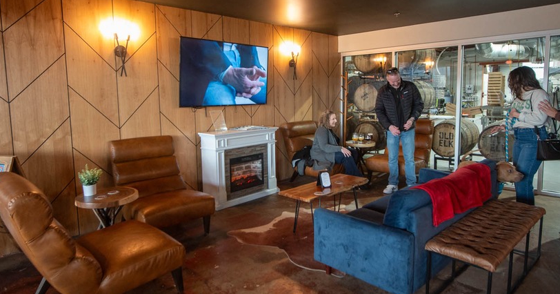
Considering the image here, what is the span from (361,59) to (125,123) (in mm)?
4286

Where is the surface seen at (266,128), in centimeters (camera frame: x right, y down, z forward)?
(-19, -28, 507)

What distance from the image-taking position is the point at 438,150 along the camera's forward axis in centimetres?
574

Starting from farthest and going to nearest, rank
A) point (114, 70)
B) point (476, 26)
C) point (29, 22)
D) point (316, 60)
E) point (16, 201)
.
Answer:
point (316, 60) → point (476, 26) → point (114, 70) → point (29, 22) → point (16, 201)

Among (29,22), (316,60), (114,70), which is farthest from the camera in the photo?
(316,60)

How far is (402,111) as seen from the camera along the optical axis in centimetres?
462

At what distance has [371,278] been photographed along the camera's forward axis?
2.49 meters

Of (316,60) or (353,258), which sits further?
(316,60)

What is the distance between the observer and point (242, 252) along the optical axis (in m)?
3.29

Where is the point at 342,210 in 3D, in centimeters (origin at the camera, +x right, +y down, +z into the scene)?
(75, 76, 432)

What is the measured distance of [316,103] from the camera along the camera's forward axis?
6.47m

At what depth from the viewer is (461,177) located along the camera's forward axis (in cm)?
266

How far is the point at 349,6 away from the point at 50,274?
4031mm

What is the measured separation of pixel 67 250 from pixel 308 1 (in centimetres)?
343

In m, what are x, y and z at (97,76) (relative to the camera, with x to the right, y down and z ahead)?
(-1.98, -0.77, 3.78)

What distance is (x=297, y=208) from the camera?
11.6 feet

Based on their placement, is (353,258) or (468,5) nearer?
(353,258)

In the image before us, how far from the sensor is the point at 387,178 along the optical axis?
5.96m

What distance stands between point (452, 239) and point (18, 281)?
10.7 feet

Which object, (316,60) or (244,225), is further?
(316,60)

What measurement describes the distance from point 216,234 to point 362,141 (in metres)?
3.18

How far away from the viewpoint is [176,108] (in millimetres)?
4474

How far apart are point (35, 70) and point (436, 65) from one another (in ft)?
18.0
